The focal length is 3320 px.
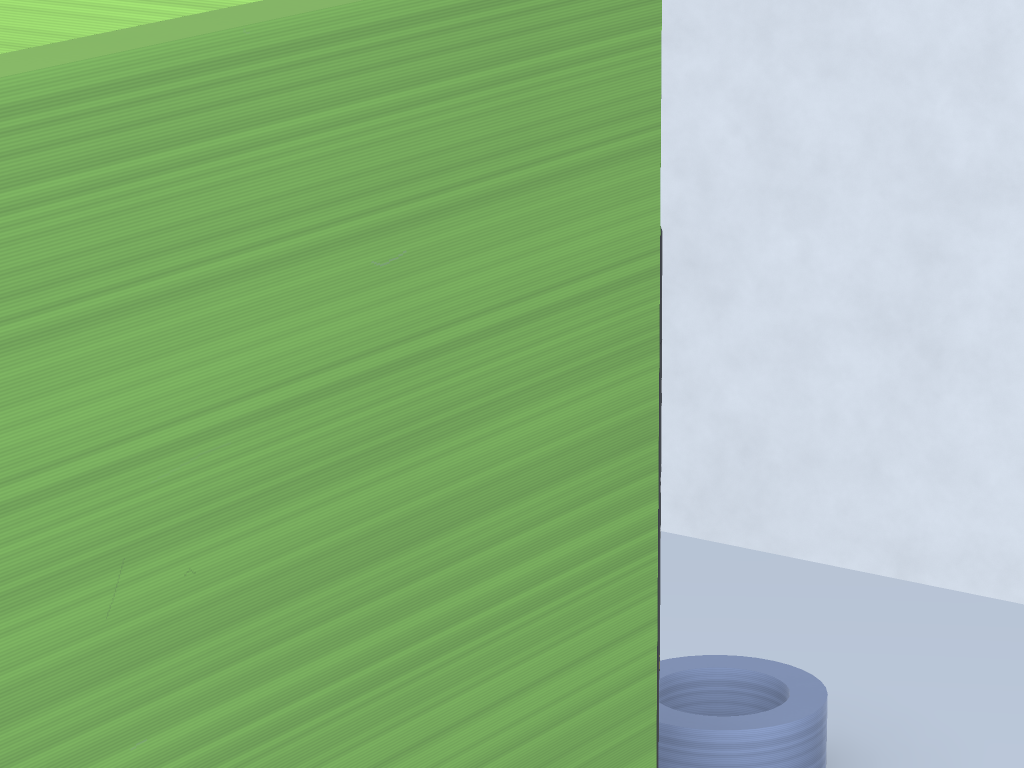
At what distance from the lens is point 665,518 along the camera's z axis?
334.0 centimetres

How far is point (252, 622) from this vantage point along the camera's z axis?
1.474ft

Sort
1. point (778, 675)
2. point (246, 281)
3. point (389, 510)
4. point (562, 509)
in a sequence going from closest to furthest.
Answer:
1. point (246, 281)
2. point (389, 510)
3. point (562, 509)
4. point (778, 675)

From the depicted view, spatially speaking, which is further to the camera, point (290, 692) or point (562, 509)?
point (562, 509)

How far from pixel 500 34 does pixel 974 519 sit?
2.770m

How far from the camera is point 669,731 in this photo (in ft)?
2.437

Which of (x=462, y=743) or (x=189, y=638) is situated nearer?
(x=189, y=638)

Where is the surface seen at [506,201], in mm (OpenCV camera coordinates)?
(-1, -27, 486)

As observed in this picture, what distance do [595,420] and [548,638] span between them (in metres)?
0.035

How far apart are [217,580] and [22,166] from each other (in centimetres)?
7.1

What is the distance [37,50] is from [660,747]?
1.207 ft

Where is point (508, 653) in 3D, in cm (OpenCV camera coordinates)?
(-0.1, 4.1, 50.4)

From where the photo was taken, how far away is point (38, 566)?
411 mm

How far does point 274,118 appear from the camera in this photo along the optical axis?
0.437 meters

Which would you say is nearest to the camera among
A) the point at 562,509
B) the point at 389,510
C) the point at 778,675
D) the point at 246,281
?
the point at 246,281

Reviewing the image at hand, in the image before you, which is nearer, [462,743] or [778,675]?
[462,743]

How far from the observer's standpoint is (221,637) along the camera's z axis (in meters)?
0.444

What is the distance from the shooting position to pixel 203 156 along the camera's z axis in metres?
0.426

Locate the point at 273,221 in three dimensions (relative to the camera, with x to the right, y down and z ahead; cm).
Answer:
(-3.2, -2.2, 44.0)

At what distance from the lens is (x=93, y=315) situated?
0.413 m

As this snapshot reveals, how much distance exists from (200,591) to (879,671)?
415 mm

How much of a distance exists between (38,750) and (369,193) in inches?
3.63

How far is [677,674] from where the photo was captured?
2.544ft
